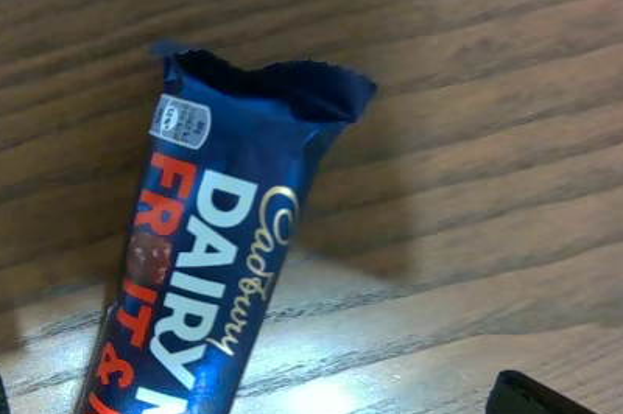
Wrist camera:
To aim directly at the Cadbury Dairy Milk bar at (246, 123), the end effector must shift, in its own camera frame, up.
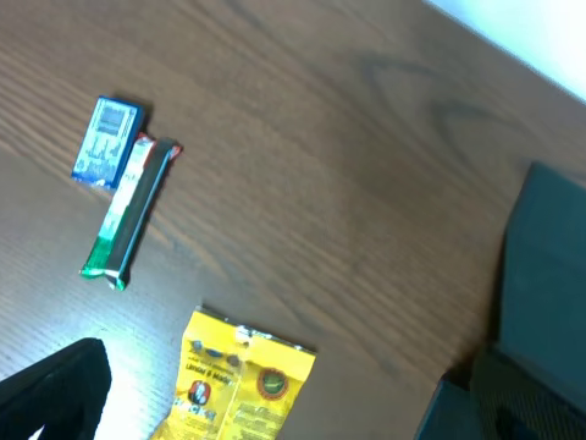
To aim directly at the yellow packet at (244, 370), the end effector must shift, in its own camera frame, down.
